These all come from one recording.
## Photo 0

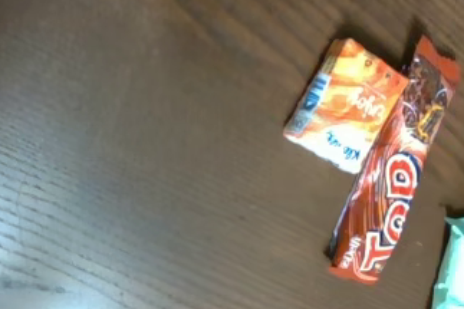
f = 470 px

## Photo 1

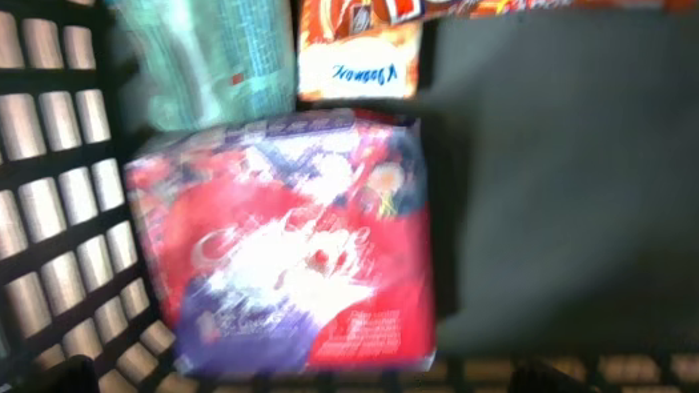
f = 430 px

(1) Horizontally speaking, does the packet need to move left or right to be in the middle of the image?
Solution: right
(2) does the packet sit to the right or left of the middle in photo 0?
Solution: right
